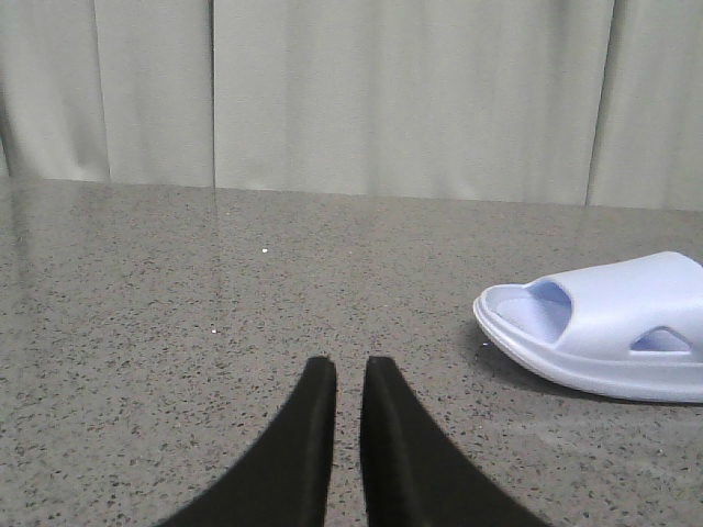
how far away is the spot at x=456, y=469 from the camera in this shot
74 millimetres.
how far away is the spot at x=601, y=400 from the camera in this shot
286 millimetres.
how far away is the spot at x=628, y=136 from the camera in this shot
618 millimetres.
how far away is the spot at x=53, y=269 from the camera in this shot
407 millimetres.
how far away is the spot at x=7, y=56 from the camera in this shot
608 millimetres.
